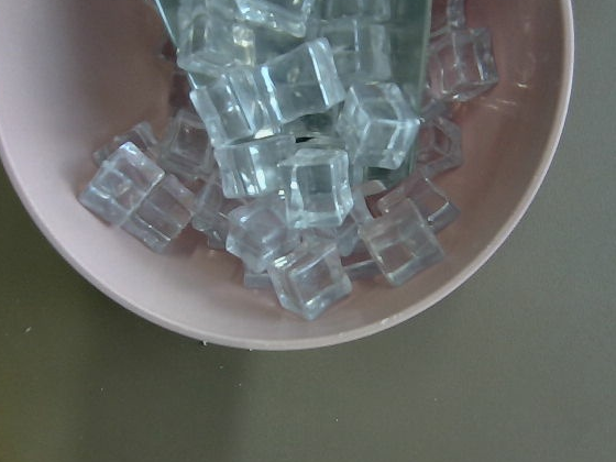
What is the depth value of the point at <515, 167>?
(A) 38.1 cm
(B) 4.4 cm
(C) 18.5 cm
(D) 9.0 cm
(C) 18.5 cm
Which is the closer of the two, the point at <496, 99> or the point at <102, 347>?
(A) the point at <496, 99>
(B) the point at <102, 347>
(A) the point at <496, 99>
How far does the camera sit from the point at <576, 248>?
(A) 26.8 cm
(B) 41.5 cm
(A) 26.8 cm
